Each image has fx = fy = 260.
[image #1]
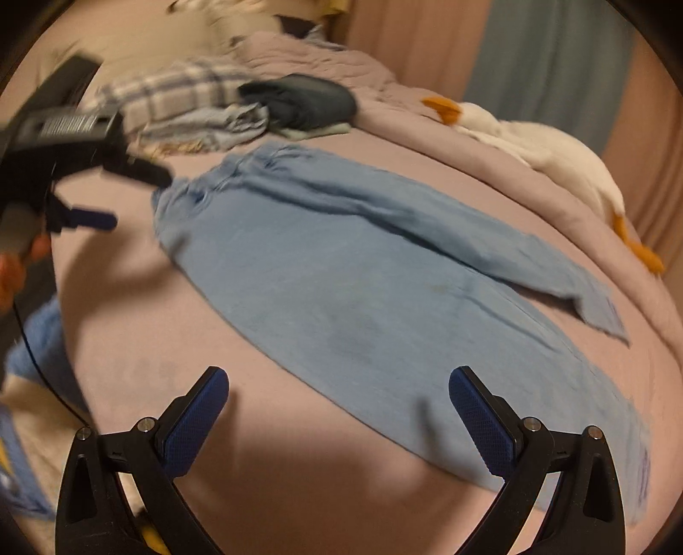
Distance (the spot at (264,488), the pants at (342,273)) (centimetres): 13.8
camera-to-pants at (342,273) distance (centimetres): 17.5
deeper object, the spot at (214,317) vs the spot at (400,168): spot at (400,168)
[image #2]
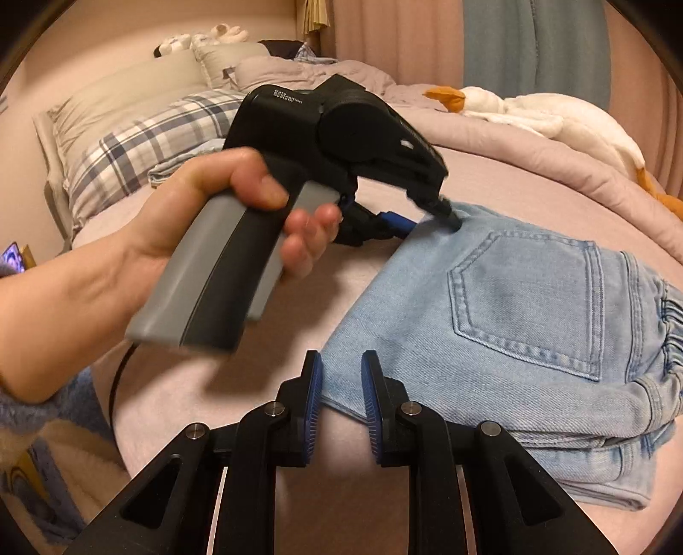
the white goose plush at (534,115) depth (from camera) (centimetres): 41.7
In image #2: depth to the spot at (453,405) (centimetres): 10.9
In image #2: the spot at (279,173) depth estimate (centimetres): 12.7
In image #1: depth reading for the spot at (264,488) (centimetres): 9.4
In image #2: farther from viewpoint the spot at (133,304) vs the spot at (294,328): spot at (294,328)
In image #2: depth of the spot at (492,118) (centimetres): 46.5
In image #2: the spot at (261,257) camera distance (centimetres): 11.9
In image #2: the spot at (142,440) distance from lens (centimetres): 12.8
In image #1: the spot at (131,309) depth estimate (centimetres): 13.8
